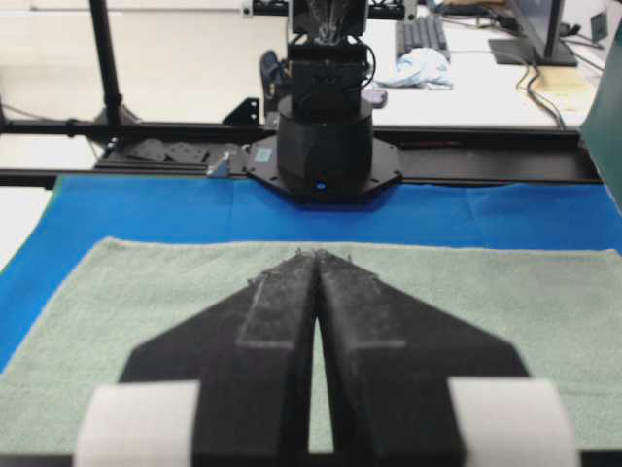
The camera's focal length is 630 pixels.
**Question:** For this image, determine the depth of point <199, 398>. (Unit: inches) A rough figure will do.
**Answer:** about 3 in

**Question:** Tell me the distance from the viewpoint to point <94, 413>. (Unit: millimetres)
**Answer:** about 77 mm

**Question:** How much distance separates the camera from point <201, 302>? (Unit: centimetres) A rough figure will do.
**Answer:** about 11 cm

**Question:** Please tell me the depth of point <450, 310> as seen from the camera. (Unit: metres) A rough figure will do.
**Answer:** about 0.11 m

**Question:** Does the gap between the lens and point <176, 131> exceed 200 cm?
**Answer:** no

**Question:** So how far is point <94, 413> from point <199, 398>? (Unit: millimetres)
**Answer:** about 13 mm

